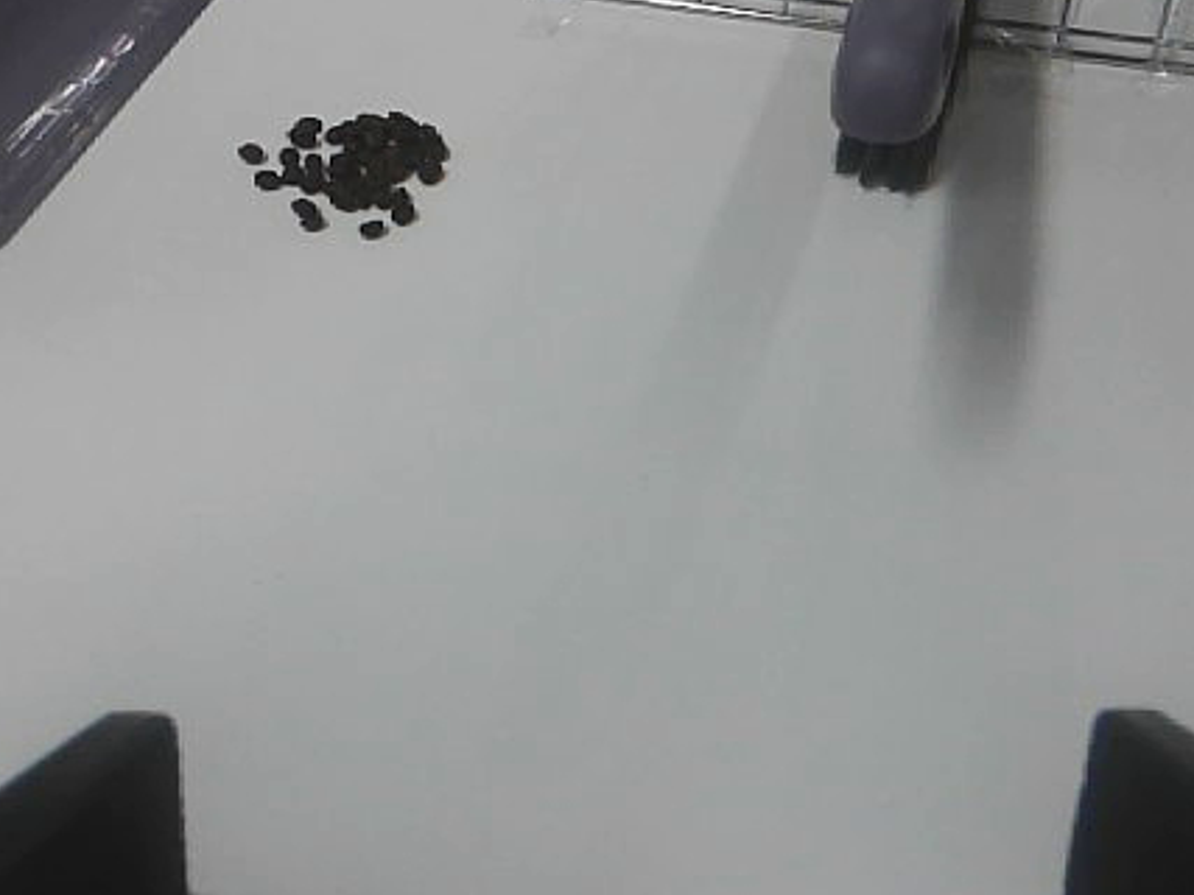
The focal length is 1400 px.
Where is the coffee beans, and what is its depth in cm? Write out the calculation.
Position in the image: (348, 166)
Edge pixels: (253, 176), (446, 176)
Size in the image = 446 - 253 = 193 px
Real size ≈ 7.2 cm
Distance = focal length · real size / size in the image = 1400 · 7.2 / 193 = 52.2 cm
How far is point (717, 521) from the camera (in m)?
0.417
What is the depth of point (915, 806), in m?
0.358
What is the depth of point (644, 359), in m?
0.460
